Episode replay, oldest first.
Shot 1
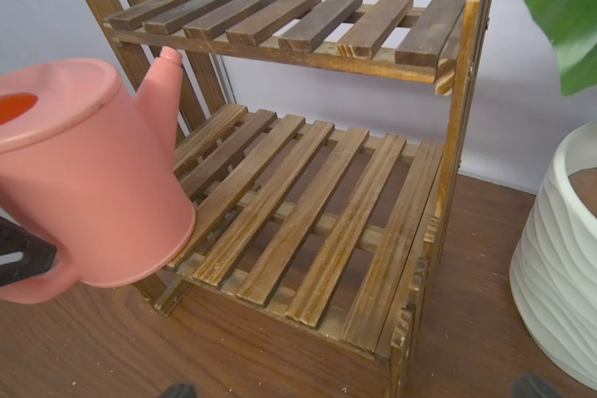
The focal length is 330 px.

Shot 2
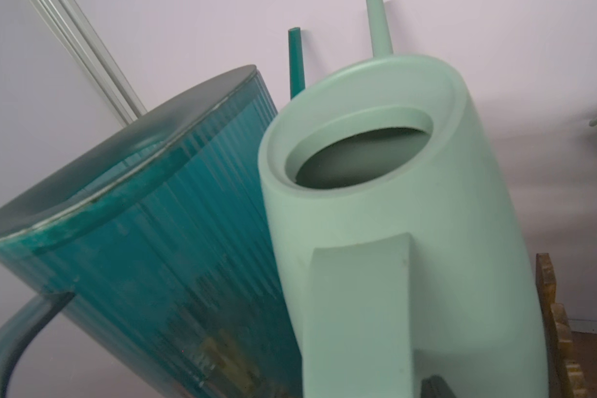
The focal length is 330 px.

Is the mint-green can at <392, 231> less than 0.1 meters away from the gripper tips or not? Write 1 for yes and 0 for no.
1
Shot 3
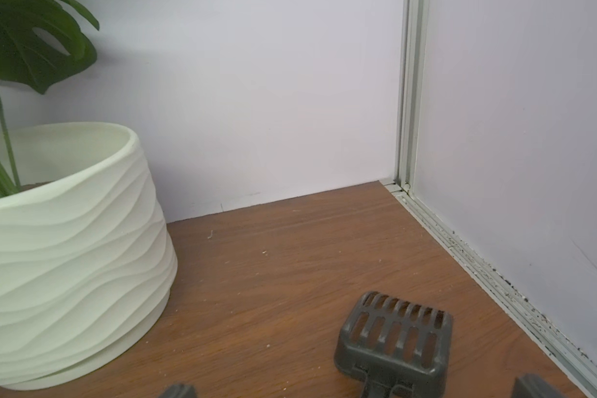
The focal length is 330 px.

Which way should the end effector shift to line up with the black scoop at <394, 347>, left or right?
Right.
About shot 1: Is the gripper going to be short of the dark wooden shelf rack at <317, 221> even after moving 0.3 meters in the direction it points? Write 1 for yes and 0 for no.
0
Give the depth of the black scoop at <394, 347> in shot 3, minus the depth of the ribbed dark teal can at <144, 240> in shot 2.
0.135 meters.
